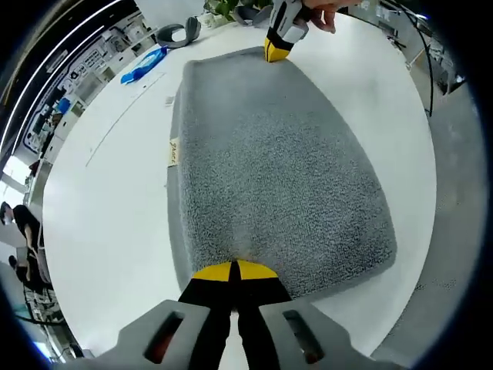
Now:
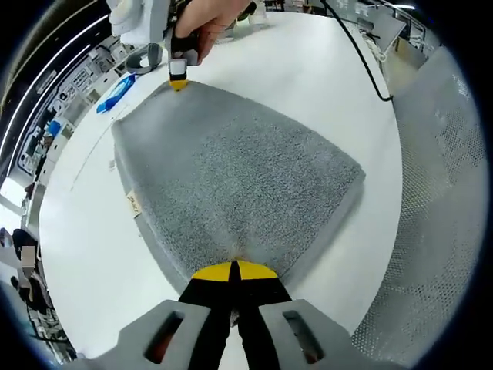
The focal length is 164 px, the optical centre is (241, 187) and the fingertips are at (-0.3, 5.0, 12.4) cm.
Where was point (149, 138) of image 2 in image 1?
[217, 96]
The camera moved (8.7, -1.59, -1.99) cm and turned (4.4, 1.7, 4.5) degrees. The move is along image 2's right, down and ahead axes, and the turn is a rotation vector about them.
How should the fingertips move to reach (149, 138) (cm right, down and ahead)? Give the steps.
Same point in image 1: (217, 96)
Lens distortion: too large to triangulate
Estimated depth ~ 18.7 cm
Right of the camera ~ -12.2 cm
Down from the camera ~ -6.6 cm
From the fingertips = (right, down, depth) - fingertips = (-12.2, -6.6, 18.7) - (-0.3, 5.0, 12.4) = (-11.9, -11.6, 6.3) cm
Would closing now pinch that exact spot? no
